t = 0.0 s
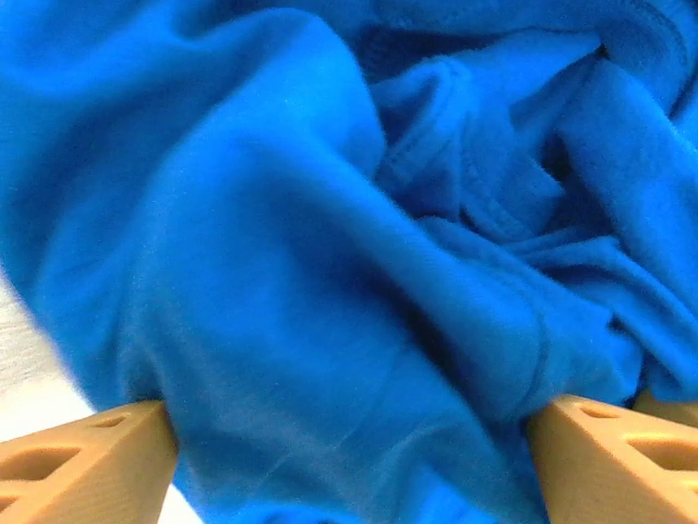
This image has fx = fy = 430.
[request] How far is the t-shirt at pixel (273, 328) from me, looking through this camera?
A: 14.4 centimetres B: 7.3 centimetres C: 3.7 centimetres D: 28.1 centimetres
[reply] B: 7.3 centimetres
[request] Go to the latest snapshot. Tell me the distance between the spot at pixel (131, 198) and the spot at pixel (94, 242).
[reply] 1.2 centimetres
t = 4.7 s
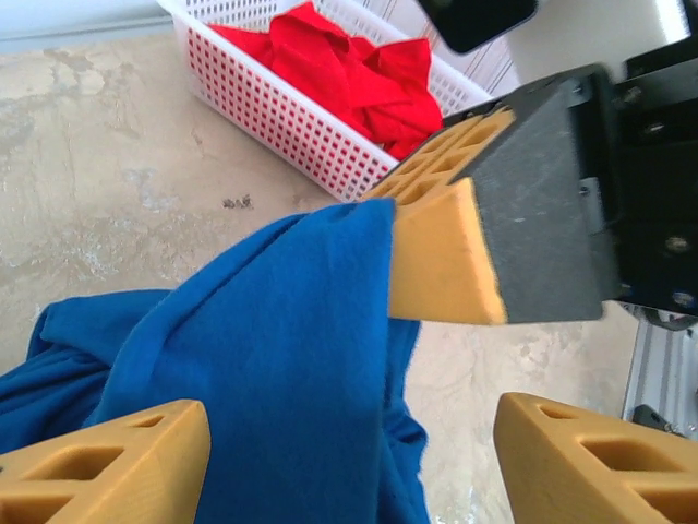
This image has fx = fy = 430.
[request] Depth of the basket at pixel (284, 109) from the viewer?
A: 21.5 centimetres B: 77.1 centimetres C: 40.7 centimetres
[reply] C: 40.7 centimetres
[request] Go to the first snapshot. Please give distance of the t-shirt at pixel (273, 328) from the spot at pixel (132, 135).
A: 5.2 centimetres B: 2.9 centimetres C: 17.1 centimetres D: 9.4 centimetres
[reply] A: 5.2 centimetres
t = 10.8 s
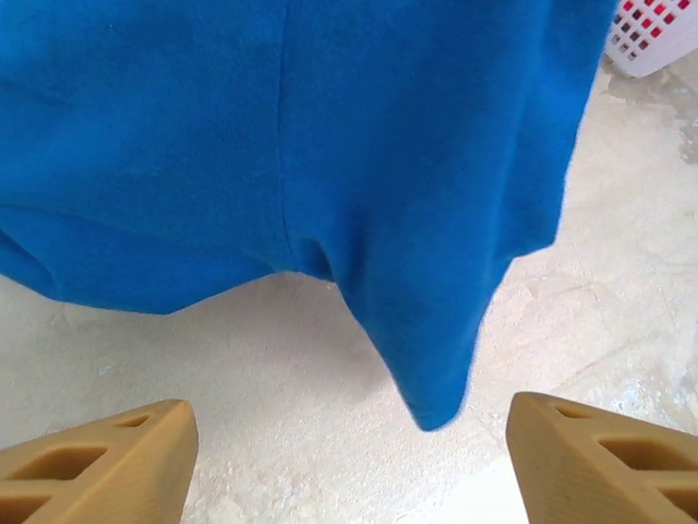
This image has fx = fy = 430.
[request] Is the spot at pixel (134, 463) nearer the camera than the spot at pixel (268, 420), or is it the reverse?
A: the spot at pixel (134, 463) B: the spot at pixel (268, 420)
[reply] A: the spot at pixel (134, 463)
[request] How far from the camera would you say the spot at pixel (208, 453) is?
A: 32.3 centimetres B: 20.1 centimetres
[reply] B: 20.1 centimetres
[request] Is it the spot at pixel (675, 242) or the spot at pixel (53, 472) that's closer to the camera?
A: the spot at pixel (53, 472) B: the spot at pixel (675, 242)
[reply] A: the spot at pixel (53, 472)
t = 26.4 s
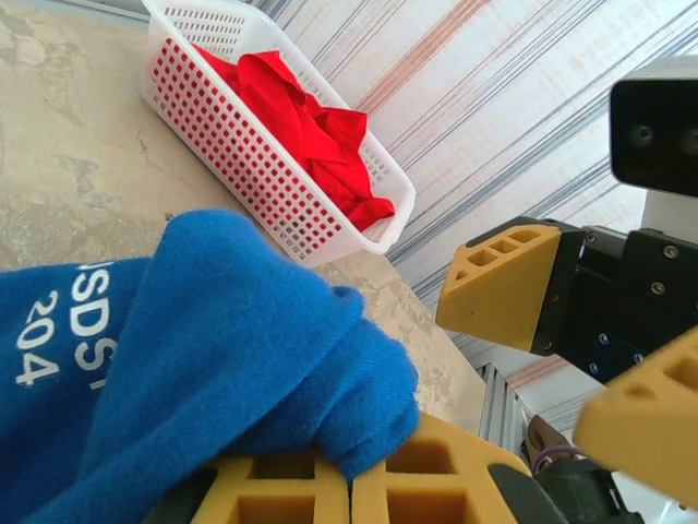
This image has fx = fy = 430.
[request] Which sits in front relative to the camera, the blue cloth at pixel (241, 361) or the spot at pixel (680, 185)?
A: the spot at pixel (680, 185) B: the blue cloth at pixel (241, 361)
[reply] B: the blue cloth at pixel (241, 361)
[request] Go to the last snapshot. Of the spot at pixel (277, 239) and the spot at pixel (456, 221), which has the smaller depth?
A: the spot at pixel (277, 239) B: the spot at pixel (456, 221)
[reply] A: the spot at pixel (277, 239)
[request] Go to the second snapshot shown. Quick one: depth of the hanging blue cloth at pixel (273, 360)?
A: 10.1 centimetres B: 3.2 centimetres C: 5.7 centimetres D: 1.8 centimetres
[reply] A: 10.1 centimetres
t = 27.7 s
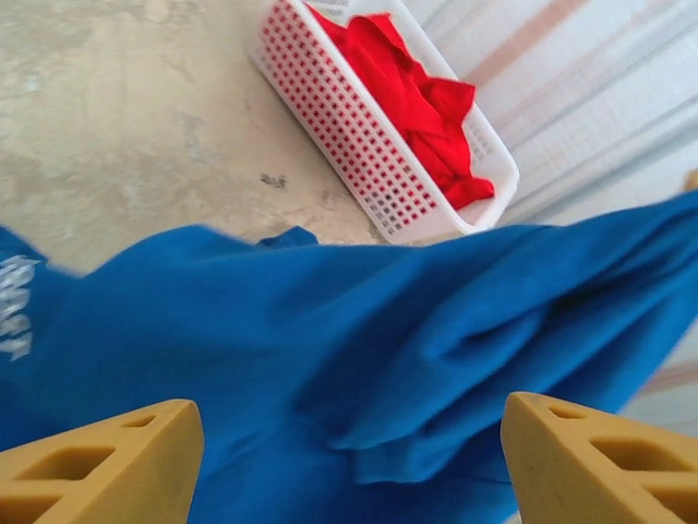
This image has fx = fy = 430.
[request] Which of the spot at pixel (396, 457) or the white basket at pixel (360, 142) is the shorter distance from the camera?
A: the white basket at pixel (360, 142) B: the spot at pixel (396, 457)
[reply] B: the spot at pixel (396, 457)
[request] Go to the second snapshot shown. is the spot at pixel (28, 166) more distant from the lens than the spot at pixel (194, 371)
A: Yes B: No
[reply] A: Yes
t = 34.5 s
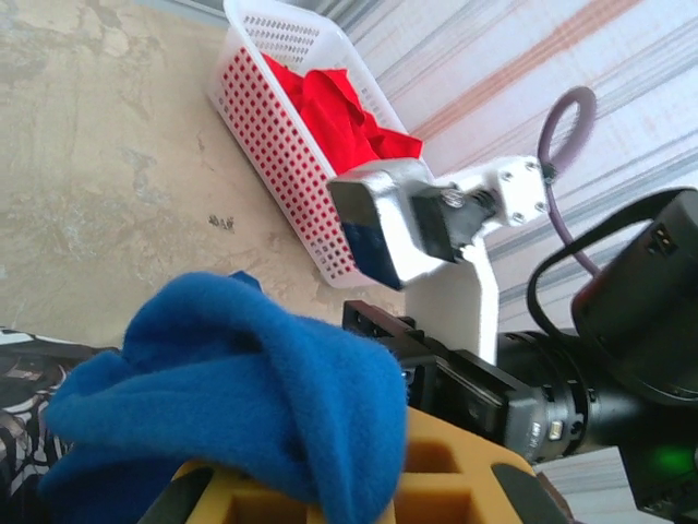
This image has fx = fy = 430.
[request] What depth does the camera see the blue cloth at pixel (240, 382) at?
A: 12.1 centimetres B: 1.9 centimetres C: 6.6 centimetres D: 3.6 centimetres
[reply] C: 6.6 centimetres
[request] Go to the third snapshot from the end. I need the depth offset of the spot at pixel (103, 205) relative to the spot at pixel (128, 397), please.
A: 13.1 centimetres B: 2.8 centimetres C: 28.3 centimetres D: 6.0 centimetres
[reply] C: 28.3 centimetres
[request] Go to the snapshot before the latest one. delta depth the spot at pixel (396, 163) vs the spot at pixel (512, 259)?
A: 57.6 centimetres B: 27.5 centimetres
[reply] B: 27.5 centimetres
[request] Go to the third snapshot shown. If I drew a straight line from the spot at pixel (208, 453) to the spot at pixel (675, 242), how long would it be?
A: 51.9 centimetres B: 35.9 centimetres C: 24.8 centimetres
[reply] B: 35.9 centimetres
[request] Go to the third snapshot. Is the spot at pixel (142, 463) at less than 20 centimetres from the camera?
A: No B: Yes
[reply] B: Yes
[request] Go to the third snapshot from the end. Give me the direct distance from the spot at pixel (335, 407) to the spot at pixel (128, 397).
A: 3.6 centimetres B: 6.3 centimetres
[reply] A: 3.6 centimetres
